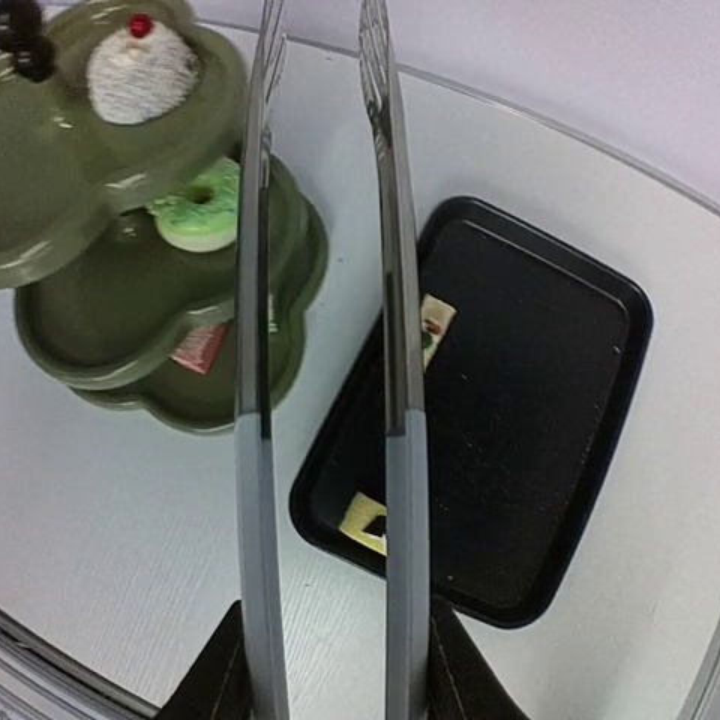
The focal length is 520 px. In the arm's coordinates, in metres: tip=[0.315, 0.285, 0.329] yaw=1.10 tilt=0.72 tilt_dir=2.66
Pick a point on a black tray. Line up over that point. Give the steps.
Black tray: pixel (531, 374)
Where the gripper would land: (341, 526)
Gap right in the picture ≈ 0.175 m
Gap up in the picture ≈ 0.125 m
Picture right, in the arm's axes = (cos(yaw), sin(yaw)) = (cos(1.10), sin(1.10)) = (0.454, 0.891)
Picture up, in the arm's axes = (-sin(yaw), cos(yaw)) = (-0.891, 0.454)
Move = gap right × picture right + gap up × picture up = 0.175 × (0.454, 0.891) + 0.125 × (-0.891, 0.454) = (-0.032, 0.213) m
Goal = tip + move = (0.315, 0.285) + (-0.032, 0.213) = (0.283, 0.498) m
Length of the move = √((-0.032)² + 0.213²) = 0.215 m
Lined up before moving (within 0.02 m)? 0.215 ≥ 0.02, so no
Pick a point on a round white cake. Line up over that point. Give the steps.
Round white cake: pixel (141, 71)
Where the gripper would land: (341, 526)
Gap right in the picture ≈ -0.089 m
Gap up in the picture ≈ 0.210 m
Picture right, in the arm's axes = (cos(yaw), sin(yaw)) = (cos(1.10), sin(1.10)) = (0.454, 0.891)
Picture up, in the arm's axes = (-sin(yaw), cos(yaw)) = (-0.891, 0.454)
Move = gap right × picture right + gap up × picture up = -0.089 × (0.454, 0.891) + 0.210 × (-0.891, 0.454) = (-0.228, 0.016) m
Goal = tip + move = (0.315, 0.285) + (-0.228, 0.016) = (0.087, 0.301) m
Length of the move = √((-0.228)² + 0.016²) = 0.229 m
Lined up before moving (within 0.02 m)? 0.229 ≥ 0.02, so no
